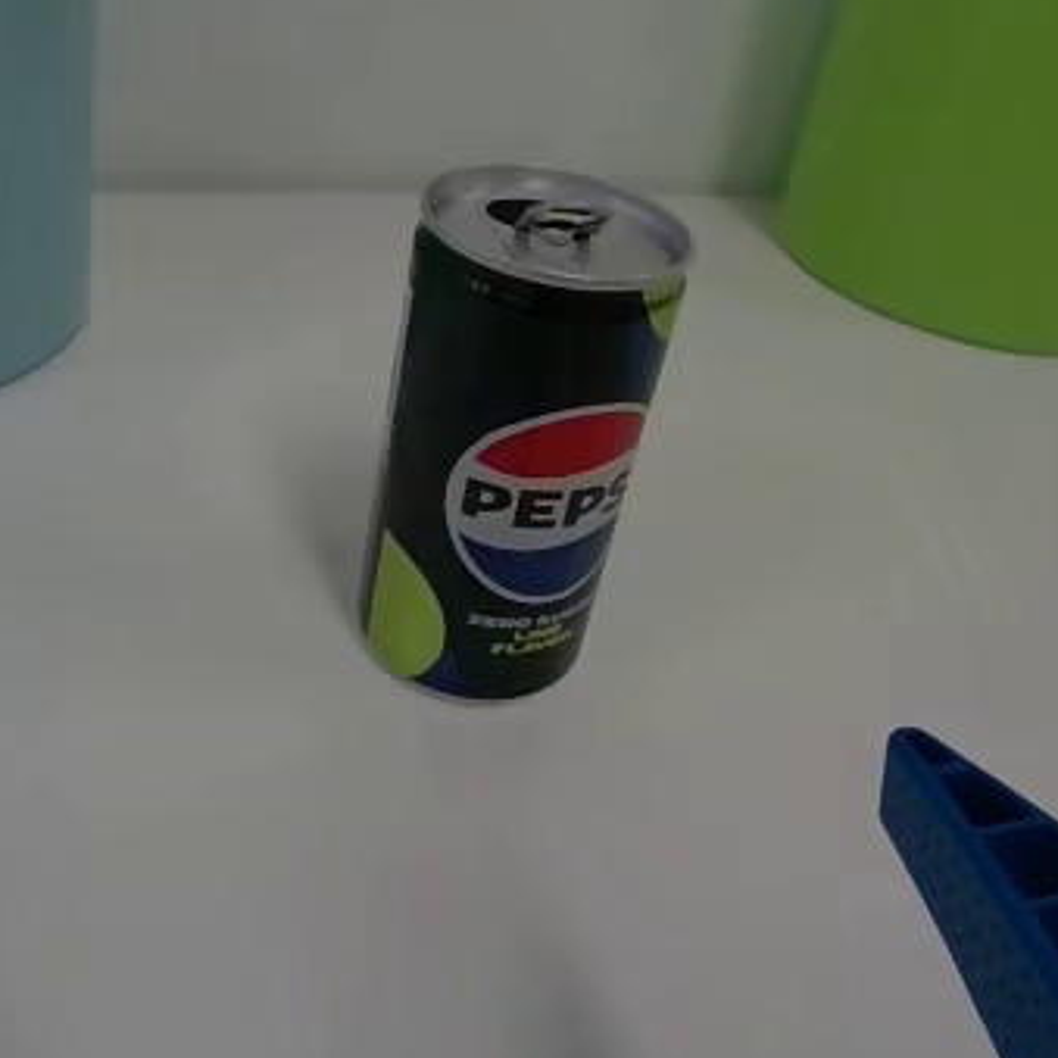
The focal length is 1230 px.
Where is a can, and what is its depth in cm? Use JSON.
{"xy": [532, 351], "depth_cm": 21.7}
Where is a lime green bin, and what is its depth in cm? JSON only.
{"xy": [1003, 82], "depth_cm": 42.2}
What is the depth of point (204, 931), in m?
0.207
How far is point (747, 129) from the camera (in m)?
0.547
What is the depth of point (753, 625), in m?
0.303
